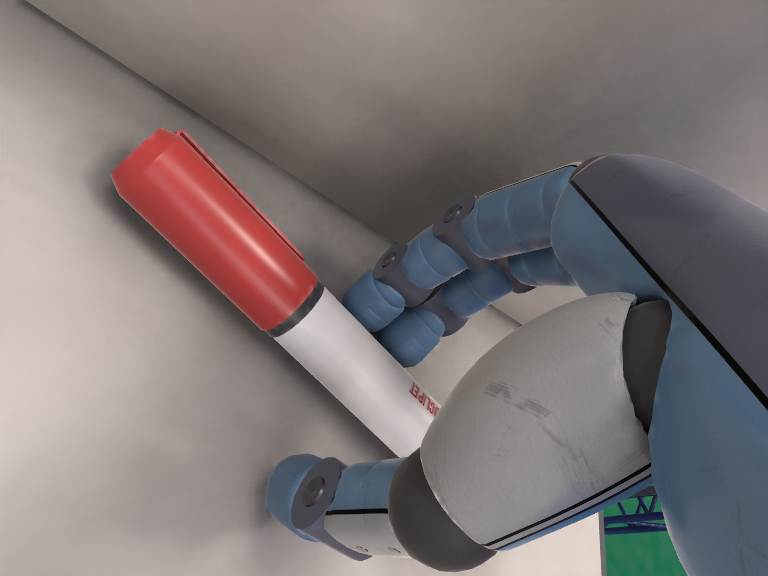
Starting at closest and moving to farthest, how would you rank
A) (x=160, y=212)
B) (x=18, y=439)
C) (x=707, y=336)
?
(x=707, y=336) < (x=18, y=439) < (x=160, y=212)

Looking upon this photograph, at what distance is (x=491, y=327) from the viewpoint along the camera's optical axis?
0.221 metres

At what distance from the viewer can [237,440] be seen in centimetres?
14.3

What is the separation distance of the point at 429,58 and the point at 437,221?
0.037 meters

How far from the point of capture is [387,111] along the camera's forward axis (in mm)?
154

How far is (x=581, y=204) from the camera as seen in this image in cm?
10.6

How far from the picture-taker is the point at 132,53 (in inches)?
5.82

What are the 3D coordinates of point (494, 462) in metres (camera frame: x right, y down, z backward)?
(0.014, 0.022, -0.083)

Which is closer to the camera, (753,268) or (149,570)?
(753,268)

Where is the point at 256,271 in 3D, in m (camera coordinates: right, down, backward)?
(-0.027, -0.004, -0.141)

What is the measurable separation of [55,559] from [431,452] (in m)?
0.070

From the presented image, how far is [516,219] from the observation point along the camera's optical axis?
131 mm

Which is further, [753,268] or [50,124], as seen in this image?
[50,124]

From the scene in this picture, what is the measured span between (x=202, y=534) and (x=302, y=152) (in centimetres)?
9.4

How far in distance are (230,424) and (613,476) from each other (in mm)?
89

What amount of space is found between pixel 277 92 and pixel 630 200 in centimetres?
8.9

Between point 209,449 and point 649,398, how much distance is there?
94 mm

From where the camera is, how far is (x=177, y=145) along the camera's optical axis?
0.134 meters

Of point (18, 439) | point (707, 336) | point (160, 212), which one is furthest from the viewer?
point (160, 212)

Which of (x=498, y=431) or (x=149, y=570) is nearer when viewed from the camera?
(x=498, y=431)

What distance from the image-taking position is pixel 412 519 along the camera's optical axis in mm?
93

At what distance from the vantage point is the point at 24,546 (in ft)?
0.358

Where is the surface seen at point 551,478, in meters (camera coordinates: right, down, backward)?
(0.021, 0.023, -0.080)
